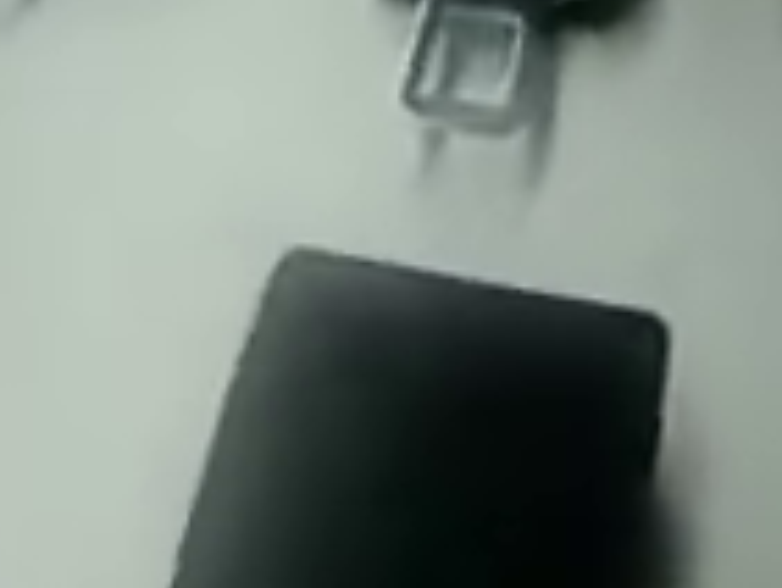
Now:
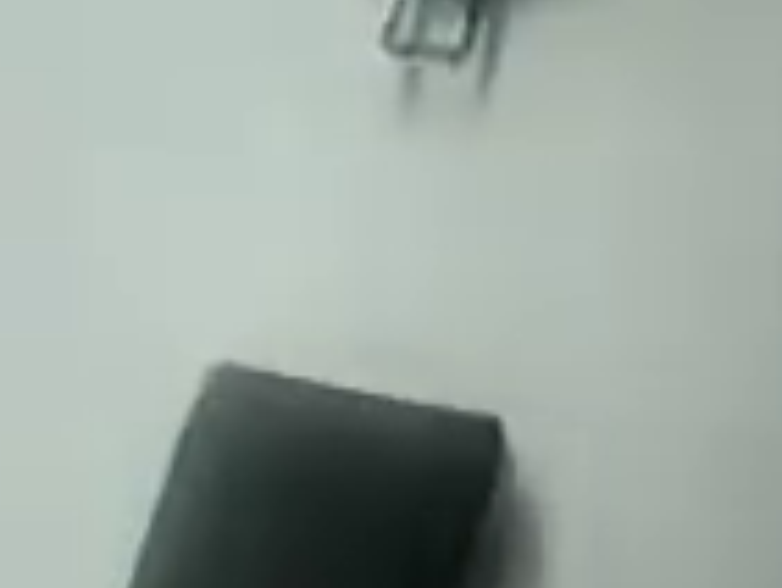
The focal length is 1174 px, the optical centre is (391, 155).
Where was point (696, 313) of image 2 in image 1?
[118, 277]
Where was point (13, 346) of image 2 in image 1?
out of view
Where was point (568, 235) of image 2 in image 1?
[20, 171]
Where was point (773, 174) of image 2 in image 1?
[289, 139]
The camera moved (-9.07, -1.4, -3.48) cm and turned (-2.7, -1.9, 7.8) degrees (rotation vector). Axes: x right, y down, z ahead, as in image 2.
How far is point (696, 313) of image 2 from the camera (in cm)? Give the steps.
Same point in image 1: (118, 277)
Lens distortion: too large to triangulate
Estimated depth ≈ 21.3 cm
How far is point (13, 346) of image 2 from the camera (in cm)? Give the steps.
Same point in image 1: out of view, so can't triangulate
Estimated depth ≈ 22.2 cm
